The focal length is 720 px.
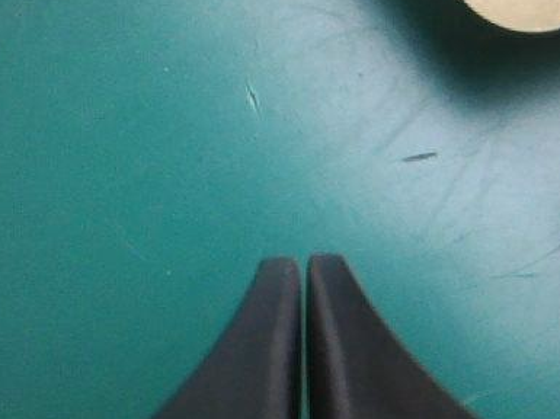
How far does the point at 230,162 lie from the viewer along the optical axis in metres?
0.21

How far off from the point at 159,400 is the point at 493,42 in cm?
13.5

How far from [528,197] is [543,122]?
21 mm

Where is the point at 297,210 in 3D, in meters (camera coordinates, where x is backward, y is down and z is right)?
(-0.202, 0.000, 0.005)

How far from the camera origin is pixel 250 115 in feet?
0.68

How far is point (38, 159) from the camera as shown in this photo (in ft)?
0.71

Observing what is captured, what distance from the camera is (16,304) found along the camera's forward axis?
0.21 metres

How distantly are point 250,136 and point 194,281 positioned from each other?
0.04 meters

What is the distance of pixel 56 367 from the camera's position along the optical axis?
8.30 inches

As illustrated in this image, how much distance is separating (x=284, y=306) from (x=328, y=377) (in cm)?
1.7

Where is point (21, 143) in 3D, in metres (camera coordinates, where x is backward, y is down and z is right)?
(-0.219, -0.020, -0.078)

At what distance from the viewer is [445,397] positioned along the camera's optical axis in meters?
0.08

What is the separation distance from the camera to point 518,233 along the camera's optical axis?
0.19m

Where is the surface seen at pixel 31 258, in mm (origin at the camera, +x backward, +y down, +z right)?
(-215, 14, -72)

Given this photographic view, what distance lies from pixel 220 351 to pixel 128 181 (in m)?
0.13

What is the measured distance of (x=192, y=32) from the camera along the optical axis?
21.3cm

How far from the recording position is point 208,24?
0.695ft
